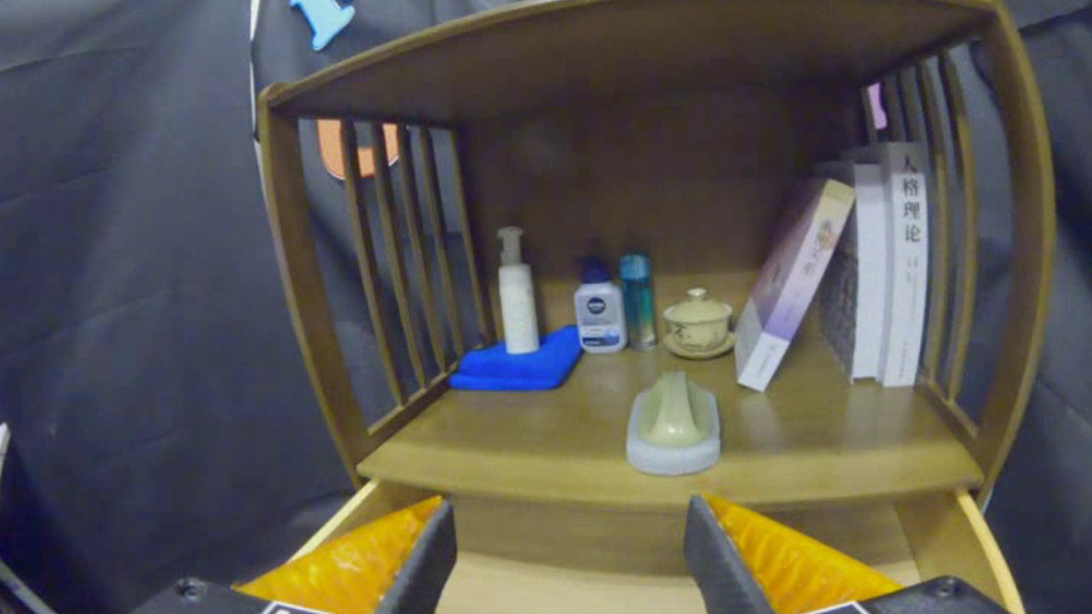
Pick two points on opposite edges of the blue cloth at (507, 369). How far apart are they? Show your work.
True size ≈ 16.5 cm
Opposite edges: (450, 384), (580, 352)
Apparent size = sqrt((580 - 450)^2 + (384 - 352)^2) = 134 px
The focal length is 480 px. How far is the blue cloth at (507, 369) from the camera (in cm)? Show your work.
Distance = focal length * true size / apparent size = 480 * 16.5 / 134 = 59.1 cm
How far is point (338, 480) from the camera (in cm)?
122.7
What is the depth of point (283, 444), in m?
1.086
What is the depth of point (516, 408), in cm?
49.4
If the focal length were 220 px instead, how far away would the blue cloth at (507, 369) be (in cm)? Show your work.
Distance = focal length * true size / apparent size = 220 * 16.5 / 134 = 27.1 cm
